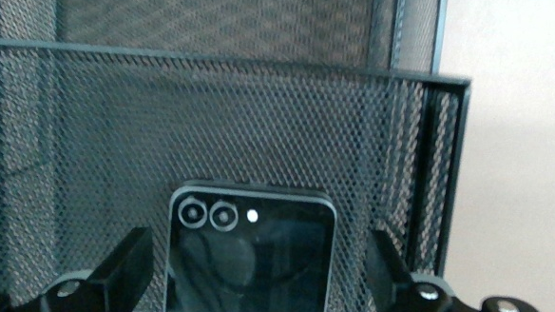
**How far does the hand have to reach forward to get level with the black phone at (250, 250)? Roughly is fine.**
Looks like 1 cm.

